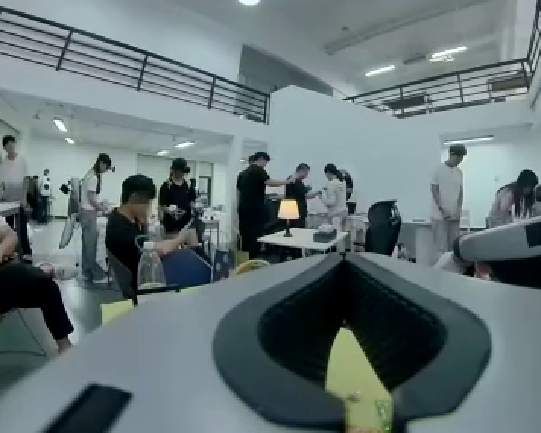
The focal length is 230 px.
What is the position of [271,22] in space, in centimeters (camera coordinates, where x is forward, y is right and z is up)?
(442.1, -26.8, 464.0)

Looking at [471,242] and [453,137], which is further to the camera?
[453,137]

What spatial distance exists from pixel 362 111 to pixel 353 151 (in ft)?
2.310

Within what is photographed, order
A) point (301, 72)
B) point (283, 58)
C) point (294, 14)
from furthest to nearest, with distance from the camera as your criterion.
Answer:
point (301, 72) → point (283, 58) → point (294, 14)

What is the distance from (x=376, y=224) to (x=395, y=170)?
2.034 m

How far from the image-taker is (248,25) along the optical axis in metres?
4.348

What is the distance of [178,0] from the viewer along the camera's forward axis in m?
3.582

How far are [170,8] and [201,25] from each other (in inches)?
29.30

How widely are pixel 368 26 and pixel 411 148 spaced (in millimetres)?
4035

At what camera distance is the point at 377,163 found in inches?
126.03

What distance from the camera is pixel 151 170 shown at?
7.522m

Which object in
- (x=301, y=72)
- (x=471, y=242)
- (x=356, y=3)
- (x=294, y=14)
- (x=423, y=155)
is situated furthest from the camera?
(x=301, y=72)

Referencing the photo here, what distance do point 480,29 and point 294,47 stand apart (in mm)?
5371

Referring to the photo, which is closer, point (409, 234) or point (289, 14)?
point (409, 234)

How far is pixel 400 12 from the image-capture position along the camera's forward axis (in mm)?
3397

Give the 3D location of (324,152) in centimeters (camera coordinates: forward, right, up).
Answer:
(389.4, 92.8, 110.9)

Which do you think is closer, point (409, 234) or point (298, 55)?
point (409, 234)

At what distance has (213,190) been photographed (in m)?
9.274

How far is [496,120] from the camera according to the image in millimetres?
2722

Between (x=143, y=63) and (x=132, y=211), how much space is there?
350.7 cm

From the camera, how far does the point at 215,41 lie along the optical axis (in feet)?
13.991

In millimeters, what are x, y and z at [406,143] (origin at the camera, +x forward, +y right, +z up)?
(2860, 1973, 1006)

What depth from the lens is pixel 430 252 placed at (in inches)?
100.78
